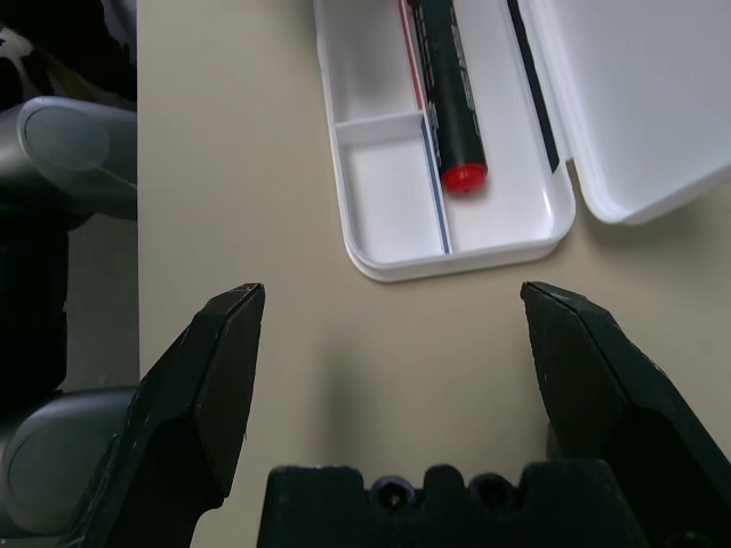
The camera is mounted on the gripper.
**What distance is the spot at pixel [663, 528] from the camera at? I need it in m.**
0.071 m

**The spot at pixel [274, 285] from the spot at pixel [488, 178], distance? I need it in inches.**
3.7 in

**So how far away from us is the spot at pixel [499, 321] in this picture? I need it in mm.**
168 mm

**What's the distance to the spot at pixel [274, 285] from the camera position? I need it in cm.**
18.1 cm

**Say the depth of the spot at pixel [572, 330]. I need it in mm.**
96 mm

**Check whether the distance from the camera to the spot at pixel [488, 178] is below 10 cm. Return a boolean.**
false

